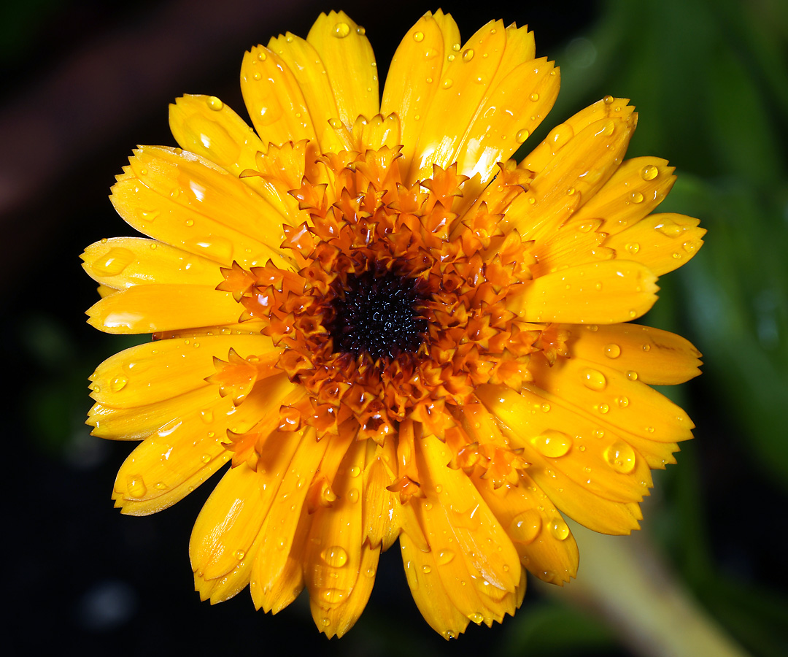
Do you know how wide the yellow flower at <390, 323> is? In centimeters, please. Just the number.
6.0
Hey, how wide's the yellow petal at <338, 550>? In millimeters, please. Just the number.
7
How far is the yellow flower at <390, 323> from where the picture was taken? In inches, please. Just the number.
4.2
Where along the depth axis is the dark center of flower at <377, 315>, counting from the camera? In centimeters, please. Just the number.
10.6
